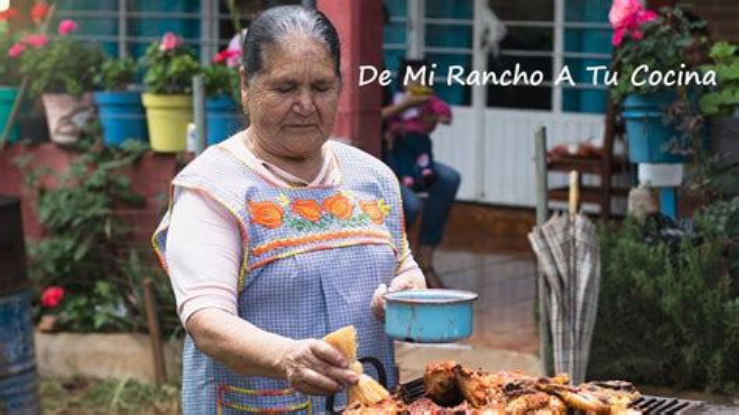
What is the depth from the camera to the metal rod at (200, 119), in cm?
761.7
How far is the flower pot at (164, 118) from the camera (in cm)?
907.8
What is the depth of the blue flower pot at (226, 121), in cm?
885.9
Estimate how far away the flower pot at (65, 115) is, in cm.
948.4
